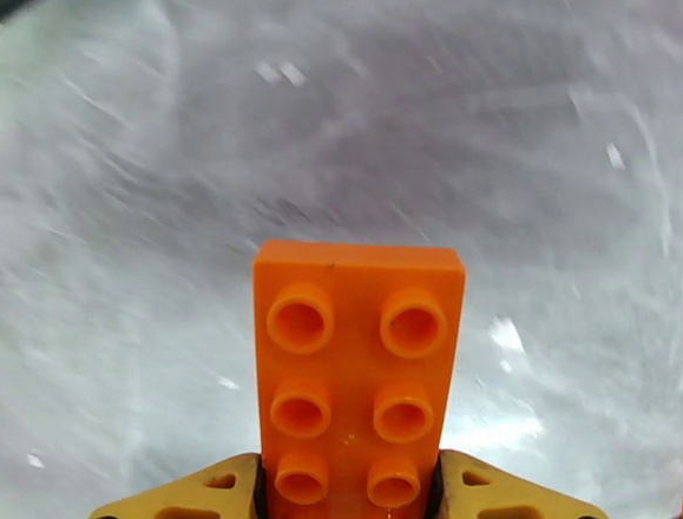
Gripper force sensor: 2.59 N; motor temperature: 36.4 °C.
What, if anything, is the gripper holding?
An orange toy building brick

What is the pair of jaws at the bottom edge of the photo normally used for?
It is normally used for grasping and holding objects.

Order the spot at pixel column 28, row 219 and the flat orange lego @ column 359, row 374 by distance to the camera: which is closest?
Closer: the flat orange lego @ column 359, row 374

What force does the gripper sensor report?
The gripper force sensor reports 2.59 N.

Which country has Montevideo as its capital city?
Montevideo is the capital city of Uruguay.

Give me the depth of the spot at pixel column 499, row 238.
It's about 16.4 centimeters away.

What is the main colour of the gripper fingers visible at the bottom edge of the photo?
Yellow

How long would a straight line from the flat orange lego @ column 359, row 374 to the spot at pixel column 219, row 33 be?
They're about 14.5 centimeters apart.

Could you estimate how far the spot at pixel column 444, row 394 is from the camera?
Its depth is about 7.6 centimeters.

